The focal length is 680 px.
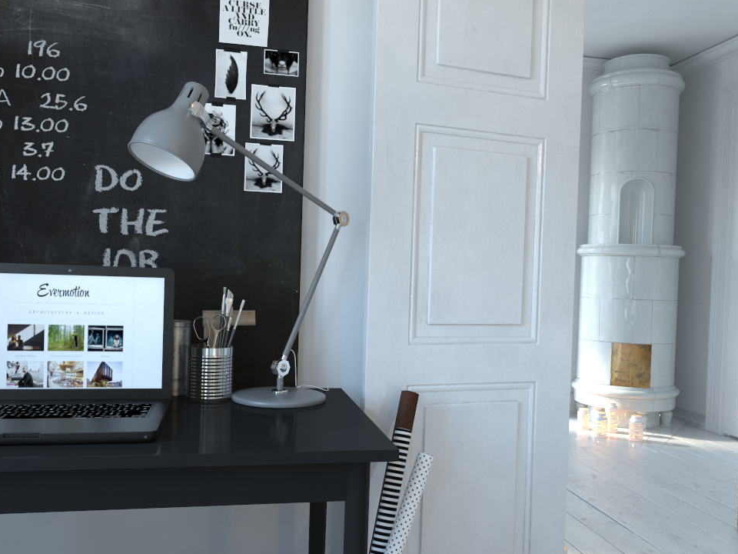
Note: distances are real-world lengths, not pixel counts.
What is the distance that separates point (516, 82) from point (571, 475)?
250cm

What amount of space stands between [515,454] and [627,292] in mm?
3259

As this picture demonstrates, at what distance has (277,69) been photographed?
6.20 ft

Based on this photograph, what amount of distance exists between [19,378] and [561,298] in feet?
4.78

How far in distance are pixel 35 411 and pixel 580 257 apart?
474cm

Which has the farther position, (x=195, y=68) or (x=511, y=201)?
(x=511, y=201)

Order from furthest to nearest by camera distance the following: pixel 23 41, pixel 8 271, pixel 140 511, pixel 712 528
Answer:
pixel 712 528
pixel 140 511
pixel 23 41
pixel 8 271

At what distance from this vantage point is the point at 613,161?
5018 millimetres

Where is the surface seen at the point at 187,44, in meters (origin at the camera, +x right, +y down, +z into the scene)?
(-0.49, -0.62, 1.84)

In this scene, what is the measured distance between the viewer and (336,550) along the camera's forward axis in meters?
2.00

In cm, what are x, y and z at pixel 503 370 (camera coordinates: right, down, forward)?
(39, 27, 198)

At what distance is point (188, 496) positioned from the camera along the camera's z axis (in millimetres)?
1207

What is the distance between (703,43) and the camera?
4.95m

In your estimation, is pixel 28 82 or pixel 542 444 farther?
pixel 542 444

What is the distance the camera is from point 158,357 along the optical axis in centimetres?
152

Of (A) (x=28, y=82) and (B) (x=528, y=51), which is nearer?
(A) (x=28, y=82)

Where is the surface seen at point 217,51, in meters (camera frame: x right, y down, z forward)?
(-0.41, -0.61, 1.86)

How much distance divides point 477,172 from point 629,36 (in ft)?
11.8

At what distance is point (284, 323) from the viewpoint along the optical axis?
190 centimetres

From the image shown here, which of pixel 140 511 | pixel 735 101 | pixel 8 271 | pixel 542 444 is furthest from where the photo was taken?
pixel 735 101

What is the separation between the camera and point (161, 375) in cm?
152

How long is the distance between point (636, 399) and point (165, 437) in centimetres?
431

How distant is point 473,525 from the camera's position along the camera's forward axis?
1952 mm
